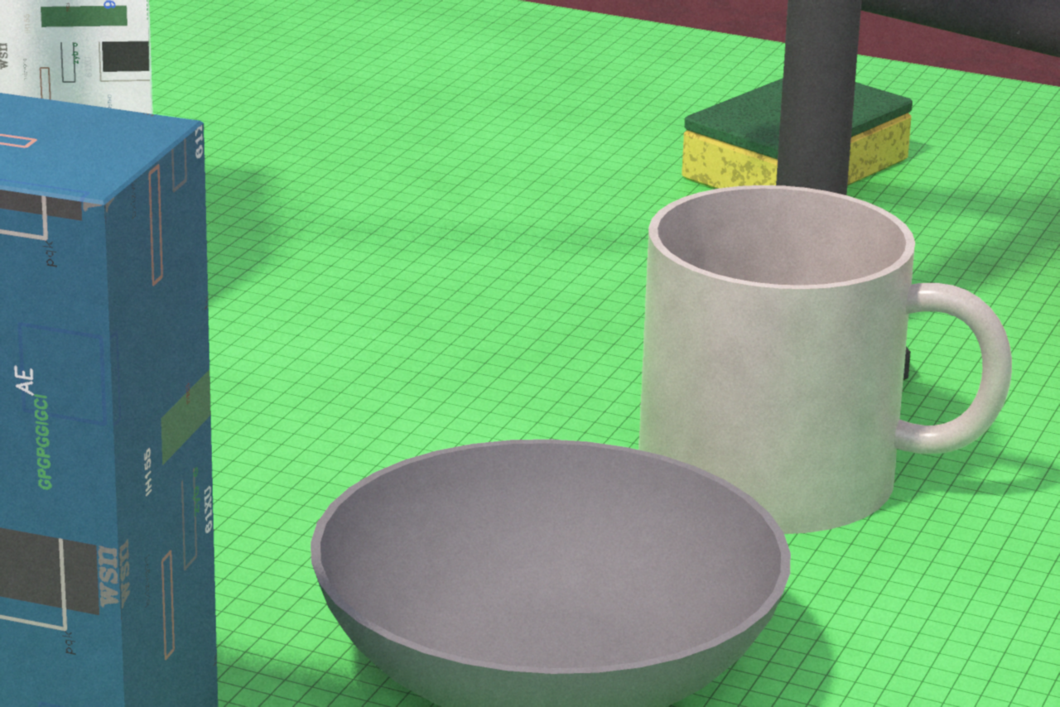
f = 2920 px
distance camera to the bowl located at x=549, y=574: 94.6 centimetres
the mug located at x=796, y=352 observed depth: 96.2 centimetres
depth at point x=630, y=459: 95.0 centimetres
